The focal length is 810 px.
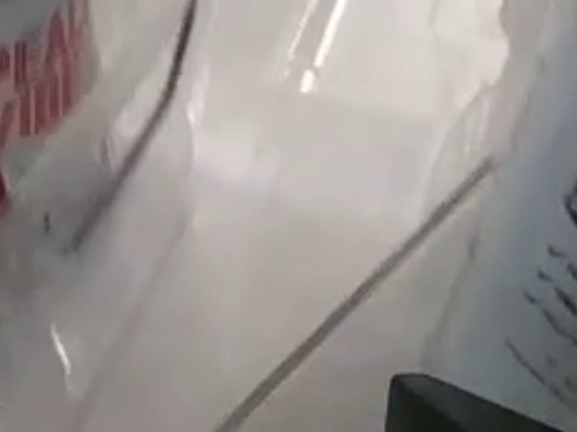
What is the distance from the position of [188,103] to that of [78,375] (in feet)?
0.371

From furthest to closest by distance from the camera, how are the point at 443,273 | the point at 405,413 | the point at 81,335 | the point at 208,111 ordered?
the point at 208,111 > the point at 443,273 > the point at 81,335 > the point at 405,413

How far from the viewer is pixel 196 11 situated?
1.062 ft

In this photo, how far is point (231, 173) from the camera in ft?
0.887

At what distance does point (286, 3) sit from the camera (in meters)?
0.329

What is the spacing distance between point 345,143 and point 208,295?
3.02 inches

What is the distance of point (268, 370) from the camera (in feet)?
0.737

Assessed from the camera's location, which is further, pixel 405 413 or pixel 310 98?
pixel 310 98

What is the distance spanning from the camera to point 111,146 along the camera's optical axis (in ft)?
0.888

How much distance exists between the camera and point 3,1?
174 mm

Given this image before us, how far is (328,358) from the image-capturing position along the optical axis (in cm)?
22.9

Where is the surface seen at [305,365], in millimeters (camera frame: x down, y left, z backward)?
(42, -4, -227)

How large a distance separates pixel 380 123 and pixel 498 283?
0.179 metres

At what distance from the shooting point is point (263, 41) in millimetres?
314

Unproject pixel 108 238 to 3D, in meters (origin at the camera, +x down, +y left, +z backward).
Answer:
(0.007, 0.057, -0.250)

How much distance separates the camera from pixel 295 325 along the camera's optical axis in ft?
0.771

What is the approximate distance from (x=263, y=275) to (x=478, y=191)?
0.247 ft

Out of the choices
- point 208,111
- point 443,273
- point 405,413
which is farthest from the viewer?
point 208,111

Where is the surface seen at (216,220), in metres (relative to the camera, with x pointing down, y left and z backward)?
(0.002, 0.024, -0.257)

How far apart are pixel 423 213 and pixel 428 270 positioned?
22 mm

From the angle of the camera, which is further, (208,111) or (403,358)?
(208,111)

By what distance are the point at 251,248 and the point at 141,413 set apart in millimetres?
64
